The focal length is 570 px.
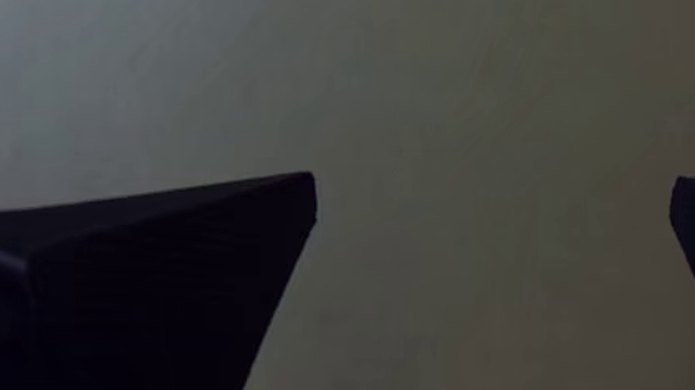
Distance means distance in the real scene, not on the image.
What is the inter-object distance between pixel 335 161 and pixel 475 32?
8.32 inches

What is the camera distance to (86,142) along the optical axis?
70.0 cm

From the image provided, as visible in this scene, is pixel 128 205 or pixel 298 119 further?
pixel 298 119

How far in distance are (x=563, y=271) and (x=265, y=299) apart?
1.814ft

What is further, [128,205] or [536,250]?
[536,250]

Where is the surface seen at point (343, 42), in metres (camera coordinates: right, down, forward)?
(-0.007, -0.169, 0.623)

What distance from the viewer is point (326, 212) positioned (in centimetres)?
63.7

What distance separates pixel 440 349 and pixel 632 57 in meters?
0.395

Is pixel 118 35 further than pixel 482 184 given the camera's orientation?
Yes

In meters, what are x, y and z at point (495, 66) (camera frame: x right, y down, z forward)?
(0.160, -0.138, 0.590)

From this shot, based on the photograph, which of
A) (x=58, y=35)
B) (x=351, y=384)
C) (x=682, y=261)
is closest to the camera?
(x=682, y=261)

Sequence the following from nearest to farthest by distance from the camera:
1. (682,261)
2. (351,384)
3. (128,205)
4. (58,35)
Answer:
(128,205) → (682,261) → (351,384) → (58,35)

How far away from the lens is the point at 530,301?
1.963 feet

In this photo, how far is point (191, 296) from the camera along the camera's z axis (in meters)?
0.078

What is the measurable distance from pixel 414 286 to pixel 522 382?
165mm

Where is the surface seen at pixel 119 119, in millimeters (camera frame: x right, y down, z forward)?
(-294, -78, 687)

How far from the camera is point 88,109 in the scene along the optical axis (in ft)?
2.286

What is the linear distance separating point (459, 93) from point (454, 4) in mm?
101

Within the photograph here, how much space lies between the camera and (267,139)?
0.647m

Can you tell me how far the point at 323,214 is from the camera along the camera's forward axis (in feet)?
2.092

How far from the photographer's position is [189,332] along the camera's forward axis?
3.07 inches

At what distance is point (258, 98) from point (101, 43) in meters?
0.244

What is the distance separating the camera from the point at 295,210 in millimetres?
105
